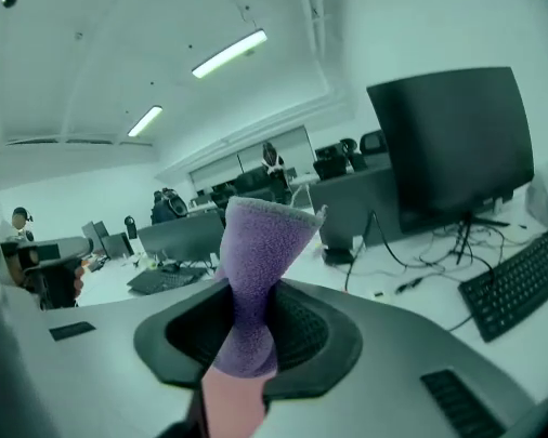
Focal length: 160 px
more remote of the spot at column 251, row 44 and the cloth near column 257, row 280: the spot at column 251, row 44
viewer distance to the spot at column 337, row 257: 1.7 feet
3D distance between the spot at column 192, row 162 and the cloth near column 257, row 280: 14.8 feet
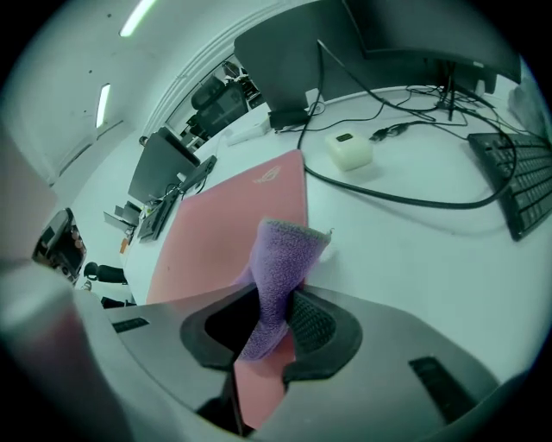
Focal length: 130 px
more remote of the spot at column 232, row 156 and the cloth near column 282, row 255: the spot at column 232, row 156
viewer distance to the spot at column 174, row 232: 1.1 feet
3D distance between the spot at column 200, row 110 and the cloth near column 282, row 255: 4.5 feet
